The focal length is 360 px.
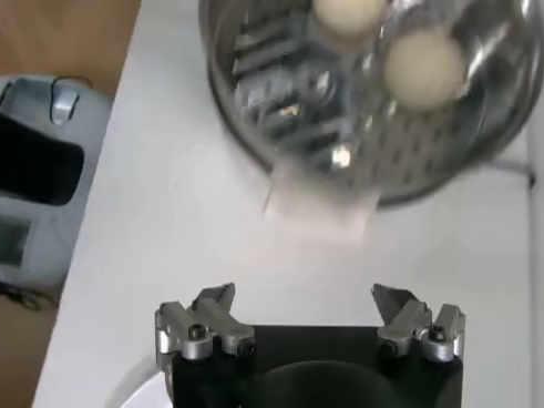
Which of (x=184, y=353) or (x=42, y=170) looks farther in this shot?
(x=42, y=170)

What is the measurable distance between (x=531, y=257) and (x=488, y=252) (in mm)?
64

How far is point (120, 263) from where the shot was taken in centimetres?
45.1

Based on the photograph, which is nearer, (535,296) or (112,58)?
(535,296)

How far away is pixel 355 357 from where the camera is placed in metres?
0.144

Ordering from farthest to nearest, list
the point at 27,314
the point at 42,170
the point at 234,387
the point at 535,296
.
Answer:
the point at 27,314, the point at 42,170, the point at 535,296, the point at 234,387

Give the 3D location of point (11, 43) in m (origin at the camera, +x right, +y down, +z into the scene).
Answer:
(-0.919, -0.565, 1.315)

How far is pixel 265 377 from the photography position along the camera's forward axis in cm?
13.3

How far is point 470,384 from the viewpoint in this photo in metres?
0.443

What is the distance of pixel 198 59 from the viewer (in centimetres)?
51.9

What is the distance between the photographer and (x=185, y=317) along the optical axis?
163mm

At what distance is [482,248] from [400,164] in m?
0.237

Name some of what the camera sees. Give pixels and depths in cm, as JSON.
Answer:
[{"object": "steamer", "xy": [482, 155], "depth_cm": 27.7}]

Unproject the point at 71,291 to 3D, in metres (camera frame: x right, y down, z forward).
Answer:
(-0.239, 0.104, 0.441)

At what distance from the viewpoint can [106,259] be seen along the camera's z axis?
451 millimetres

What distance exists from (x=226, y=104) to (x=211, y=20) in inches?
3.30

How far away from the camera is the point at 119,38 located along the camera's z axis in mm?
1339

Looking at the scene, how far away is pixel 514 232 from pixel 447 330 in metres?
0.434
